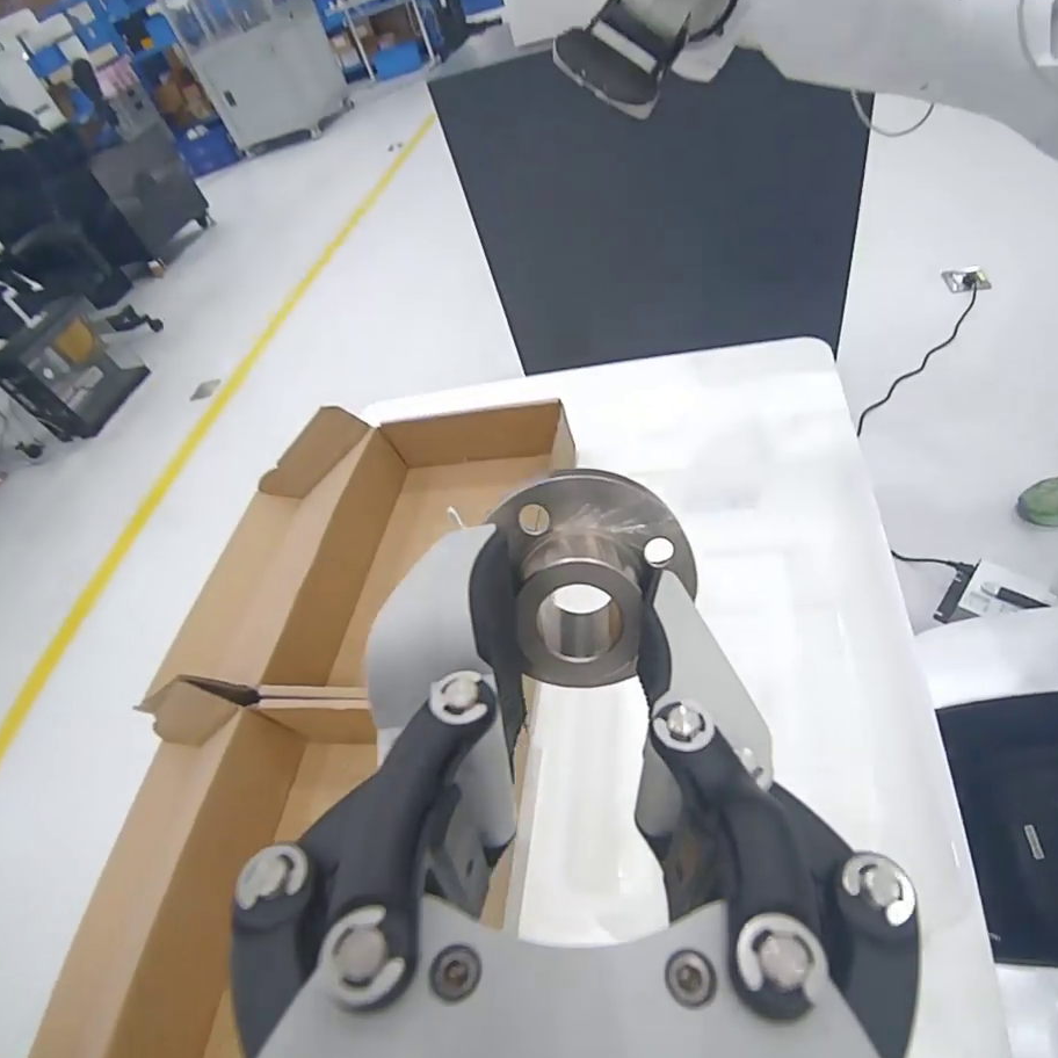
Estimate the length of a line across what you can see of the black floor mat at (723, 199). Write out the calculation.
Real size ≈ 72.8 cm
Endpoints: (472, 217), (861, 190)
Apparent size = sqrt((861 - 472)^2 + (217 - 190)^2) = 390 px
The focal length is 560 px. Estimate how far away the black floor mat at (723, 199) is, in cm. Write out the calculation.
Depth = focal length * real size / apparent size = 560 * 72.8 / 390 = 104.5 cm
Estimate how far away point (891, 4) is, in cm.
34.4
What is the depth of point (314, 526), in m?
0.564
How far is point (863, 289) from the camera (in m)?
1.781
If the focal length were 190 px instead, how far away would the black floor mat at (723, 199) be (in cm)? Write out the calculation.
Depth = focal length * real size / apparent size = 190 * 72.8 / 390 = 35.5 cm
